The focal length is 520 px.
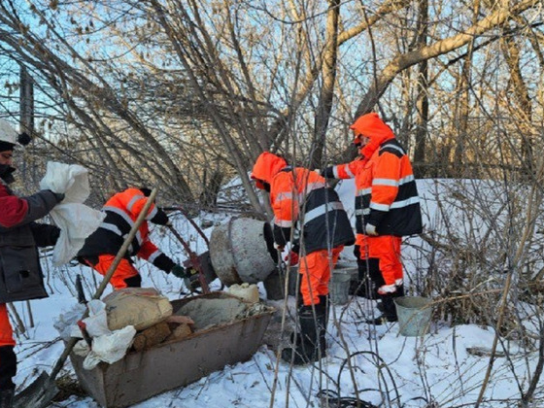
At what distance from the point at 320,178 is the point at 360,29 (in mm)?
4301

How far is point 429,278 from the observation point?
5.12 metres

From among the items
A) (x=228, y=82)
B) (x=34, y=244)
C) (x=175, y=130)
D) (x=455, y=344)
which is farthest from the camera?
(x=175, y=130)

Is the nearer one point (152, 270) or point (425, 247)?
point (425, 247)

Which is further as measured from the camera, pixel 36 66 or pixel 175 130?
pixel 175 130

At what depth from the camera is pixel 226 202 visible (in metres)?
7.98

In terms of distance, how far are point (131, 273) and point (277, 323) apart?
4.93 ft

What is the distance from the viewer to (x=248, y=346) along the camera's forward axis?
422 centimetres

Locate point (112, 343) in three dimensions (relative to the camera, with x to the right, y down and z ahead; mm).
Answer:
(-978, 853, 3238)

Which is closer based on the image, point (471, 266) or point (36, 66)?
point (471, 266)

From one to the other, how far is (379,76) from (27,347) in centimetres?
573

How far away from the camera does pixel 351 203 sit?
24.3 ft

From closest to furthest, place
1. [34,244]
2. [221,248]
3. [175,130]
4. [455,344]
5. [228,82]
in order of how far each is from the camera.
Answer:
[34,244] < [455,344] < [221,248] < [228,82] < [175,130]

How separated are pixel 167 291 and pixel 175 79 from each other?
2943mm

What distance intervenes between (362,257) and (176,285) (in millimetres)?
2764

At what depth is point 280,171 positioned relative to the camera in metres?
4.56

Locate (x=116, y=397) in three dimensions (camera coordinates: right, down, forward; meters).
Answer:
(-1.03, 1.28, 3.50)

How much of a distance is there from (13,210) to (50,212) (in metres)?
0.33

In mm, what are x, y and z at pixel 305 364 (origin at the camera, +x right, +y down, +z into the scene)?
(265, 1260, 4089)

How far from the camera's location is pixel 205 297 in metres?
4.61

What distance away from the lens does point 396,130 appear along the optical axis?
7110mm

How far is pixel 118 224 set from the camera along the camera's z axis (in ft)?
15.8

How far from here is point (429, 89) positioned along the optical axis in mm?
7858
